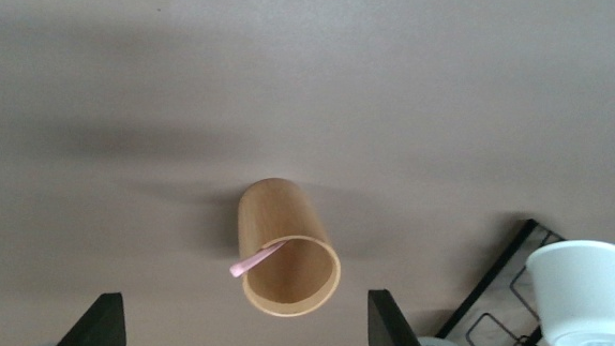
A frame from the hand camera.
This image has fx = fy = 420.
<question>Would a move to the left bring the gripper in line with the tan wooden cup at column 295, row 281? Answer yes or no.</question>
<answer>No.</answer>
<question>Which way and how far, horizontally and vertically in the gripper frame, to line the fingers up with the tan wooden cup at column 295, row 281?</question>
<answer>3.3 cm right, 9.5 cm down.</answer>
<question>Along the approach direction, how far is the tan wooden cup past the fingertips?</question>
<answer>About 22.1 cm.</answer>
